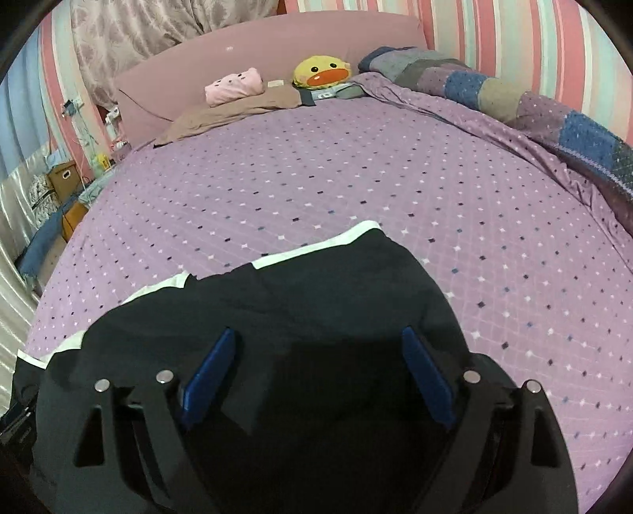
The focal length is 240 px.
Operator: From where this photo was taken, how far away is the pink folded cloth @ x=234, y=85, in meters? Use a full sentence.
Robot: The z-distance from the camera to the pink folded cloth @ x=234, y=85 is 0.910 m.
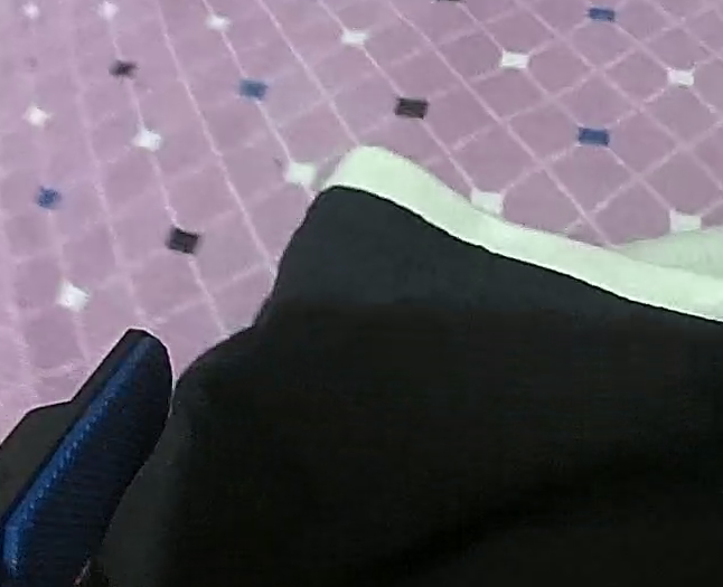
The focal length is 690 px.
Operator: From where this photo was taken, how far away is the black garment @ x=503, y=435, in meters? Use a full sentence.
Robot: The z-distance from the camera to the black garment @ x=503, y=435 is 0.125 m.
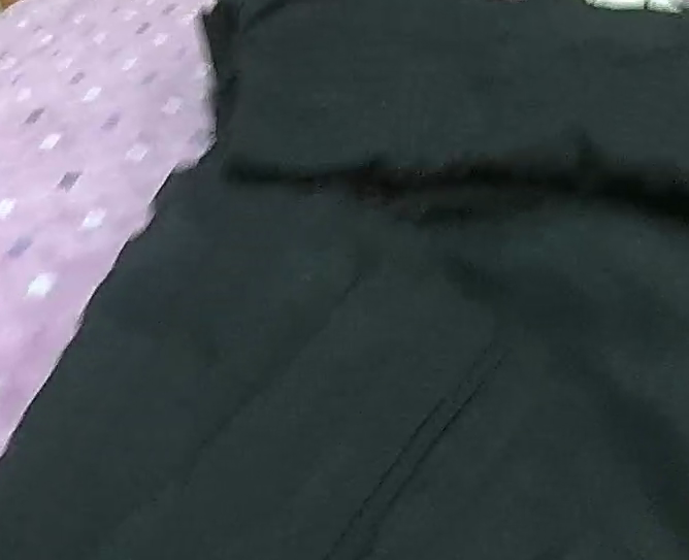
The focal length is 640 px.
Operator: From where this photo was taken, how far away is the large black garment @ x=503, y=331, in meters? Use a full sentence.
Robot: The z-distance from the camera to the large black garment @ x=503, y=331 is 0.220 m.
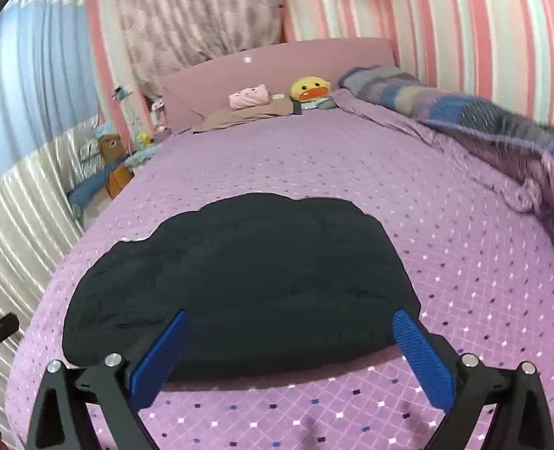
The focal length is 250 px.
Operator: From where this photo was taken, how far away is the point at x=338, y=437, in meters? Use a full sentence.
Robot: The z-distance from the camera to the point at x=338, y=437 is 0.184 m.
